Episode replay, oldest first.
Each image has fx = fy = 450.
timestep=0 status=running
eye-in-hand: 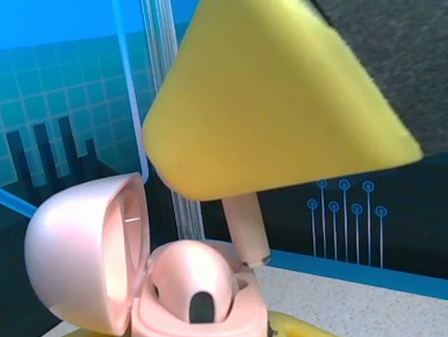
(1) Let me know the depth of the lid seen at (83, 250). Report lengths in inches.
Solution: 2.3 in
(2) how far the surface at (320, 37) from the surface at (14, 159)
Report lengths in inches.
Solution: 24.3 in
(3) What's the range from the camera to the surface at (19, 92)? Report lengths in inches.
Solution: 23.5 in
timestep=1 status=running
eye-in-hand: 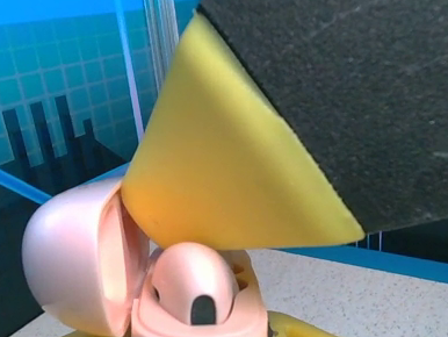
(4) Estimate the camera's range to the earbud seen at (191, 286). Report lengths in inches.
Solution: 2.3 in
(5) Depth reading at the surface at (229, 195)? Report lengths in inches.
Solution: 2.5 in
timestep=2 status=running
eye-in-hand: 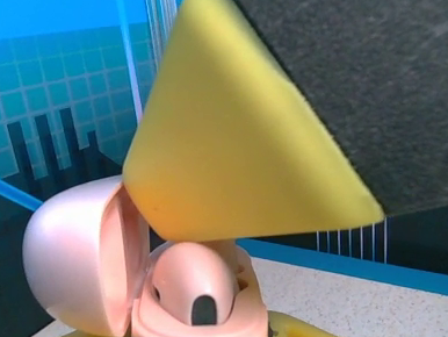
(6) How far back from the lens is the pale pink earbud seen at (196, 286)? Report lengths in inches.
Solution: 2.3 in
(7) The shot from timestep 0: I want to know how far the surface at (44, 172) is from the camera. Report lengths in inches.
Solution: 25.0 in
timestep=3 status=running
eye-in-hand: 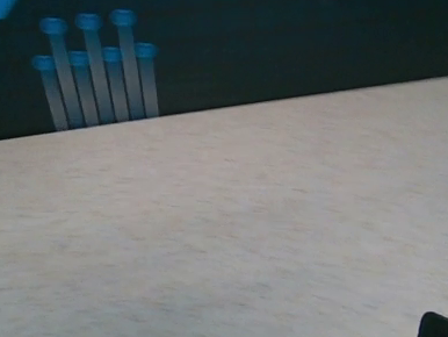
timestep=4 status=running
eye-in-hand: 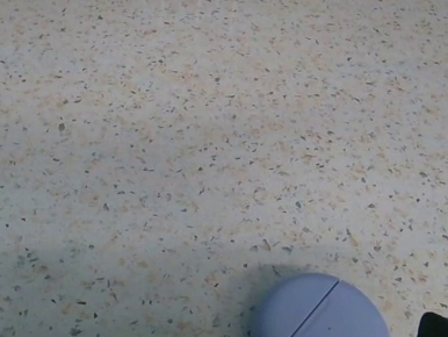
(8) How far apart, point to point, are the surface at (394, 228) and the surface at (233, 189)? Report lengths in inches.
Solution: 3.0 in
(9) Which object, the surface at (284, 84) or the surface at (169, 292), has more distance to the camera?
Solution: the surface at (284, 84)
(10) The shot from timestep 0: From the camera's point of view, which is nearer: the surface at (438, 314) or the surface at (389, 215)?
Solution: the surface at (438, 314)
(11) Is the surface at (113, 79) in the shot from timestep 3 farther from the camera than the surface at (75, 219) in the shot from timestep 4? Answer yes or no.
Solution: yes
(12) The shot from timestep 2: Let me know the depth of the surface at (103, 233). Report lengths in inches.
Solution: 2.4 in
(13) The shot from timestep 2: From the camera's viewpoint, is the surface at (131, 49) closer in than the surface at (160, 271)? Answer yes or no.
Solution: no
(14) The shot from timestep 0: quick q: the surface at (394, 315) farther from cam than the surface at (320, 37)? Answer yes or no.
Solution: yes
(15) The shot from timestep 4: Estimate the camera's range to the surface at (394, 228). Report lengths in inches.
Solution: 8.5 in
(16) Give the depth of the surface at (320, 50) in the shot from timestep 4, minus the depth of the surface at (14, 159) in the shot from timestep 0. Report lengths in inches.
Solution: -11.4 in
